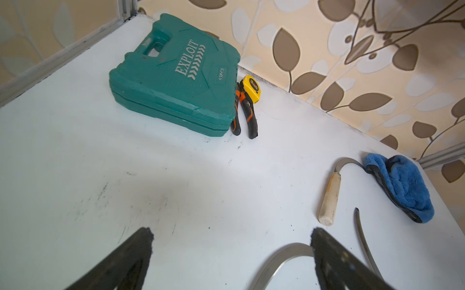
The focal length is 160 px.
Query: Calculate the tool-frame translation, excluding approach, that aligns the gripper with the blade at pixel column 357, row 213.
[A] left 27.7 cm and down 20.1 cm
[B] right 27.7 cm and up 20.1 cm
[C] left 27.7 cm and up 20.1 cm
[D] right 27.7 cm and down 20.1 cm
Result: [D] right 27.7 cm and down 20.1 cm
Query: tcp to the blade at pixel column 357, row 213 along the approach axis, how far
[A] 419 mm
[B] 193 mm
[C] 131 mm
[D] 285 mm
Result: [B] 193 mm
